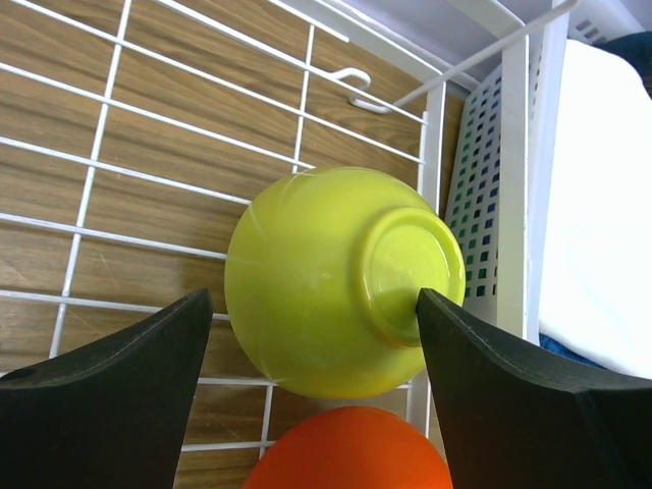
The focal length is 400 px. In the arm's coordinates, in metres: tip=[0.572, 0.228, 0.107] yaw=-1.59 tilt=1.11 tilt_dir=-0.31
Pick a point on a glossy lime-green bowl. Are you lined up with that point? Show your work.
Glossy lime-green bowl: pixel (336, 249)
Where the gripper would land if lowered straight down: (312, 299)
Offset right in the picture ≈ 0.002 m
Offset up in the picture ≈ 0.016 m
Picture right, in the arm's axes = (cos(yaw), sin(yaw)) = (cos(-1.59), sin(-1.59)) = (-0.019, -1.000)
Picture up, in the arm's axes = (-sin(yaw), cos(yaw)) = (1.000, -0.019)
Move = offset right × picture right + offset up × picture up = 0.002 × (-0.019, -1.000) + 0.016 × (1.000, -0.019) = (0.016, -0.002) m
Target = tip + move = (0.572, 0.228) + (0.016, -0.002) = (0.588, 0.226) m
Distance to move = √(0.016² + (-0.002)²) = 0.016 m
Lined up (within 0.02 m)? 0.016 < 0.02, so yes
